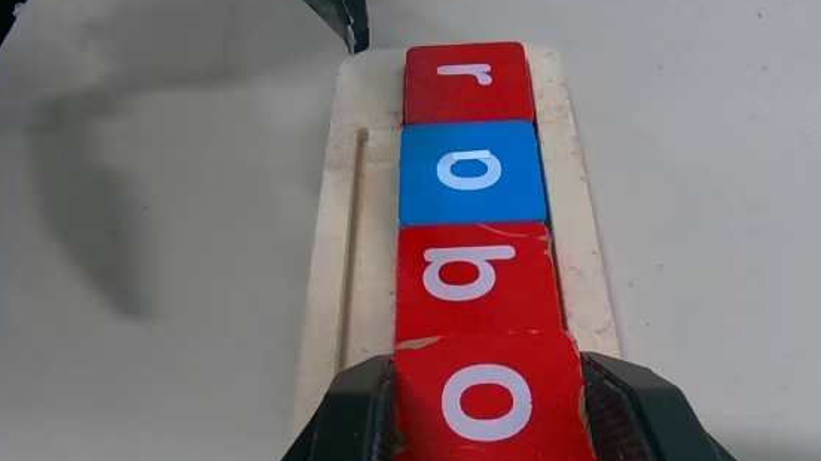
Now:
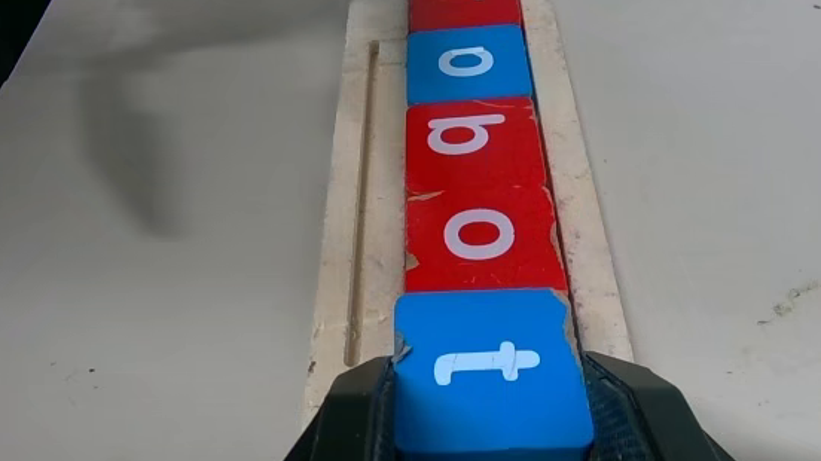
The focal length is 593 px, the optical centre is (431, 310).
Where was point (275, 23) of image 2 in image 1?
[251, 92]
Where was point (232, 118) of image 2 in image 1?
[195, 216]
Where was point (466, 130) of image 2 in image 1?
[469, 265]
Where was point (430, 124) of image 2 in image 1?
[426, 254]
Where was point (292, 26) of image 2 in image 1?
[270, 97]
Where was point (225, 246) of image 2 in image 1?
[177, 396]
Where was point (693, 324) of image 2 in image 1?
out of view
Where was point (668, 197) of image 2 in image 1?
[702, 348]
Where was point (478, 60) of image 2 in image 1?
[483, 168]
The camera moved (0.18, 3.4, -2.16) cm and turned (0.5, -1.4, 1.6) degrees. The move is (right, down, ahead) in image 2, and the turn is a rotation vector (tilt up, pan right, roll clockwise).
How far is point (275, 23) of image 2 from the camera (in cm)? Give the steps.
In image 1: (251, 92)
Lens distortion: small
Without the rotation = (251, 92) rotated by (-0.5, 1.4, -1.6) degrees = (261, 104)
Parallax in y = 104 - 23 = 81 px
Pixels from centre = 104 - 310 = -206 px
Depth = (focal length * move down - pixels from centre * move ahead) / parallax = (593 * 3.4 - (-206) * (-2.16)) / 81 = (2016.2 - 444.96) / 81 = 1571.24 / 81 = 19.4 cm
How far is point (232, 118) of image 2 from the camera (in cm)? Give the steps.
In image 1: (195, 216)
Lens distortion: small
Without the rotation = (195, 216) rotated by (-0.5, 1.4, -1.6) degrees = (209, 229)
Parallax in y = 229 - 118 = 111 px
Pixels from centre = 229 - 310 = -81 px
Depth = (focal length * move down - pixels from centre * move ahead) / parallax = (593 * 3.4 - (-81) * (-2.16)) / 111 = (2016.2 - 174.96) / 111 = 1841.24 / 111 = 16.6 cm
